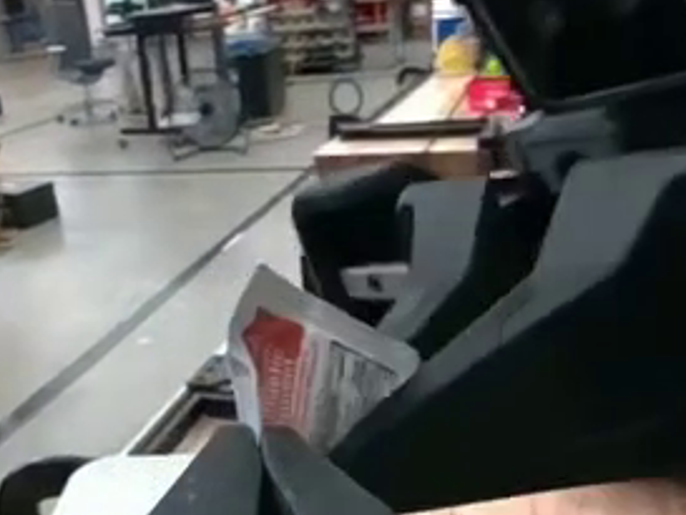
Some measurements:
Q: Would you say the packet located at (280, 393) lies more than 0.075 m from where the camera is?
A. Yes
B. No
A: A
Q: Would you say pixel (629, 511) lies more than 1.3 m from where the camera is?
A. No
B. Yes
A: A
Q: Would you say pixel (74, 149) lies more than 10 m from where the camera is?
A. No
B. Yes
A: A
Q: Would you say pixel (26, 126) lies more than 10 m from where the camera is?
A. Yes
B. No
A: B
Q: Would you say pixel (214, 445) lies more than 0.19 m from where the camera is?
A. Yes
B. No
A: B
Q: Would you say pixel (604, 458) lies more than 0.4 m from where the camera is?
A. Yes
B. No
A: B
